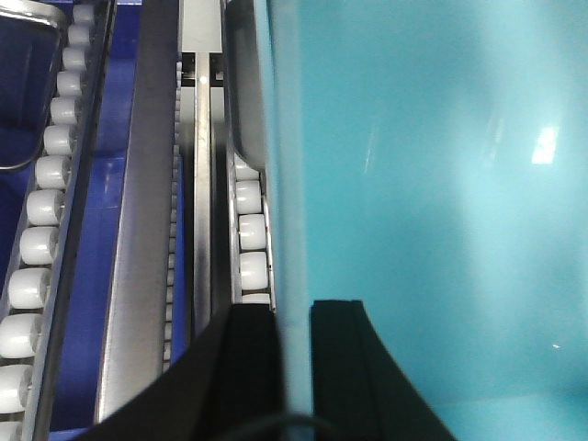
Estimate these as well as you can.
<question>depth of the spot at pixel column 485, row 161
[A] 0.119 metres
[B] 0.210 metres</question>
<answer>[B]</answer>
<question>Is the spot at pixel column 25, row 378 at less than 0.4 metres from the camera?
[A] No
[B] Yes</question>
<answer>[B]</answer>
